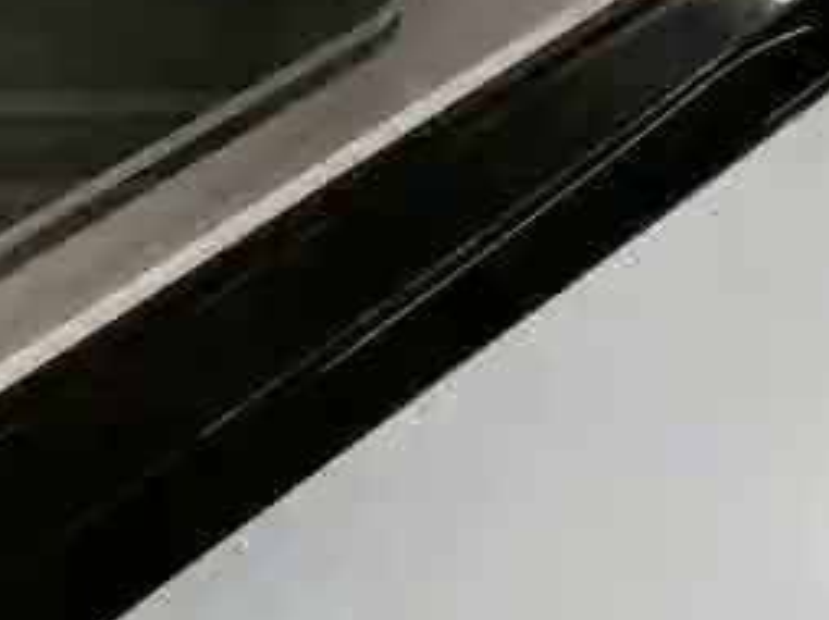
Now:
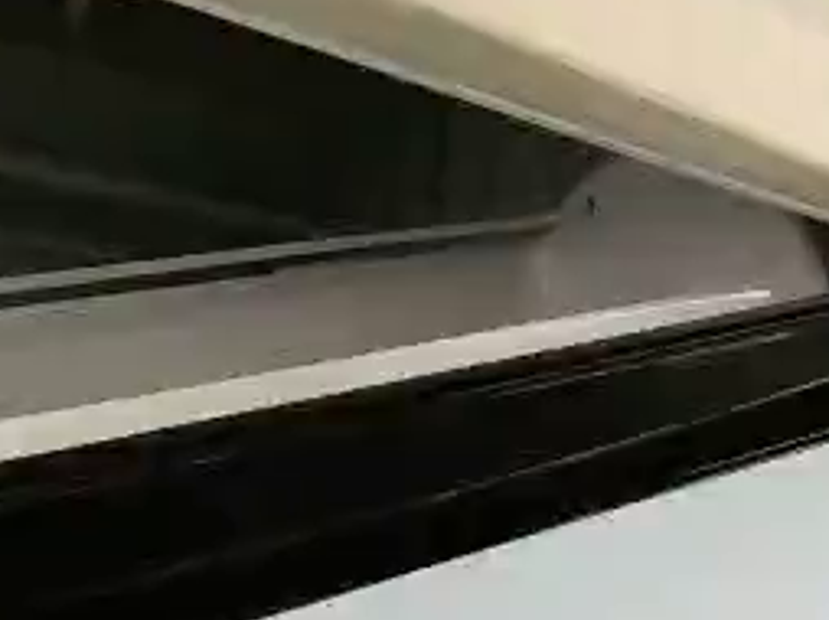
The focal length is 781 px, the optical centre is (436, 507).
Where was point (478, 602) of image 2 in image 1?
[527, 484]
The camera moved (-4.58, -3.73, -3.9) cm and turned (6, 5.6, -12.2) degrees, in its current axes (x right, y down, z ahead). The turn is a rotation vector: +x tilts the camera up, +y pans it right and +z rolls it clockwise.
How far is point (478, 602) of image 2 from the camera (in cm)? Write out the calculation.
Match in image 1: (527, 484)
Lens distortion: small
Without the rotation = (527, 484) rotated by (-6, -5.6, 12.2) degrees = (445, 577)
Disparity in x = 445 - 478 = -33 px
Pixels from centre = 445 - 436 = 9 px
Depth = (focal length · move right - pixels from centre · move ahead) / disparity = (781 · (-4.58) - 9 · (-3.9)) / (-33) = (-3576.98 - (-35.1)) / (-33) = -3541.88 / (-33) = 107.3 cm
